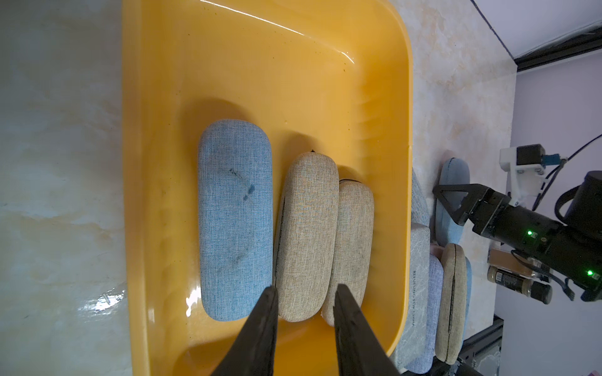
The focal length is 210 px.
Compared to the yellow tray at [299, 67], which way vertically is the angled blue case at [235, 150] in the image, down or up?
[1] down
[2] up
Answer: [1] down
Compared with 8cm, is the angled blue case at [235, 150] narrower?
[1] Yes
[2] No
Answer: [1] Yes
